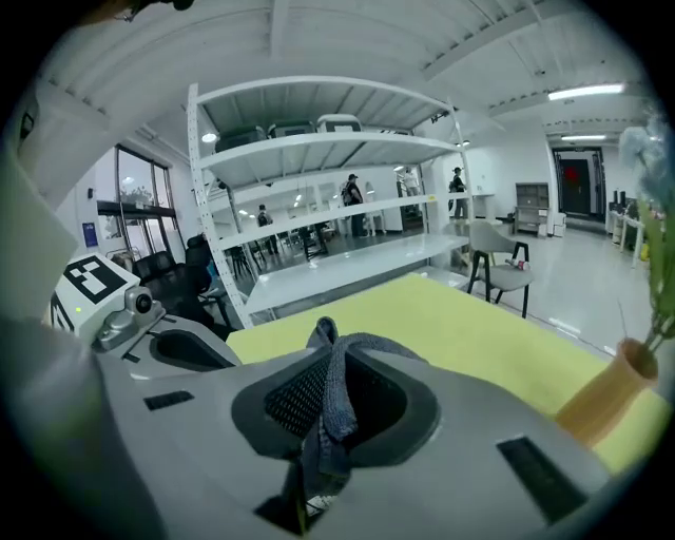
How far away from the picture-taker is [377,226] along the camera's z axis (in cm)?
429.0

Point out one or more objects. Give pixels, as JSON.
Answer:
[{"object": "cloth", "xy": [333, 398]}]

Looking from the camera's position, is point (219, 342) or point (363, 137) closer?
point (219, 342)

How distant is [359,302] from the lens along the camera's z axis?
42.2cm

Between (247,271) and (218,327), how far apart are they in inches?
121.56

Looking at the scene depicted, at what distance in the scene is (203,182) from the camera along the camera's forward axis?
564 millimetres

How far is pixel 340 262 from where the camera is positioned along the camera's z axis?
126.3cm

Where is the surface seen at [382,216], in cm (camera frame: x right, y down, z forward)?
(114.3, -140.4, 406.5)

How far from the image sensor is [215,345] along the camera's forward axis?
0.119 metres

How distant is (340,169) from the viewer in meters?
1.313

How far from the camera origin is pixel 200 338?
11.5 centimetres

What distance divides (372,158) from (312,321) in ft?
4.554

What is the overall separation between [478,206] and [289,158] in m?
5.109

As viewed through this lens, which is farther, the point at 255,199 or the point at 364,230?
the point at 255,199

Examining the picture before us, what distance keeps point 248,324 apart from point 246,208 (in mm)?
6539

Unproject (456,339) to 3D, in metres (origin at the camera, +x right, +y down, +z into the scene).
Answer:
(0.206, 0.124, 0.232)

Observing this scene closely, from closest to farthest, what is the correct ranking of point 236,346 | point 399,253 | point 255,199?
point 236,346, point 399,253, point 255,199

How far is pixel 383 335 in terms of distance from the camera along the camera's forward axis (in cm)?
29.0
